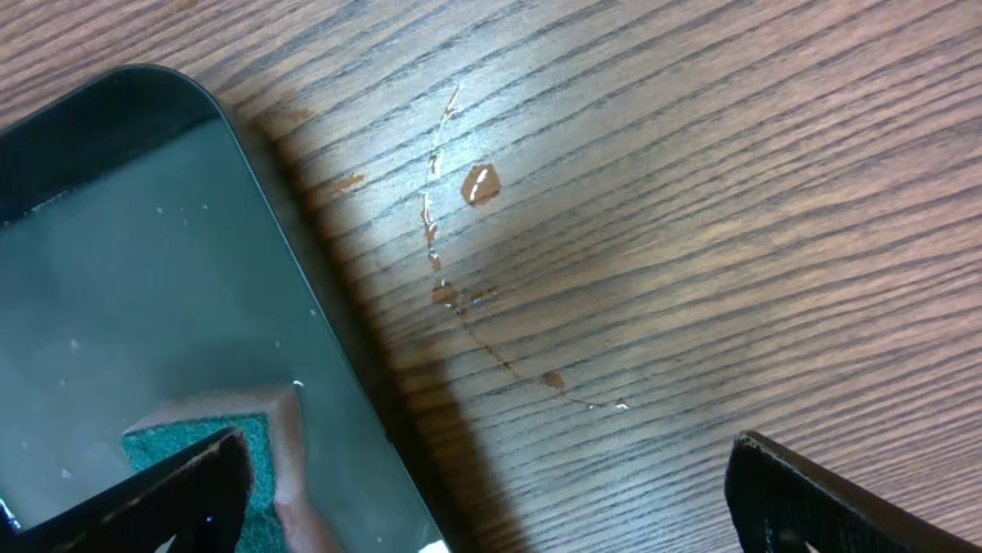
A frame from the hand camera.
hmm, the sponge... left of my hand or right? left
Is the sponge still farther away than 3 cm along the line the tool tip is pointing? yes
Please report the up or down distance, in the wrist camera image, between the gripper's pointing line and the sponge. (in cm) down by 9.9 cm
